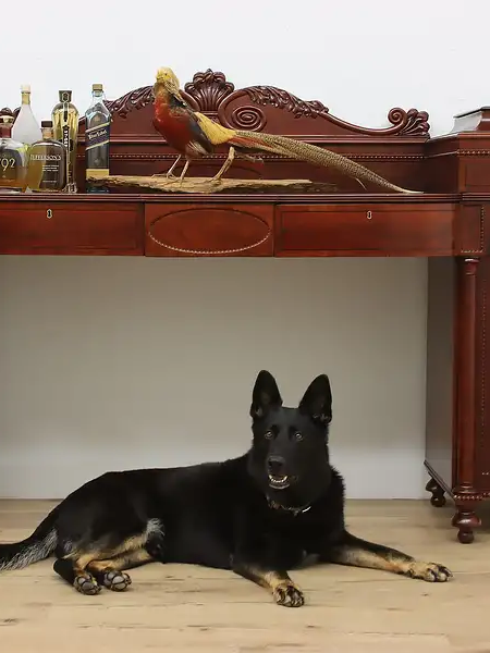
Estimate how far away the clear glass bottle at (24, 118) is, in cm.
323.2
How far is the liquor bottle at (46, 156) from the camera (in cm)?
310.5
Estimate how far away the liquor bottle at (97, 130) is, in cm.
317.8
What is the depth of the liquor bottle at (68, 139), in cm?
318.4
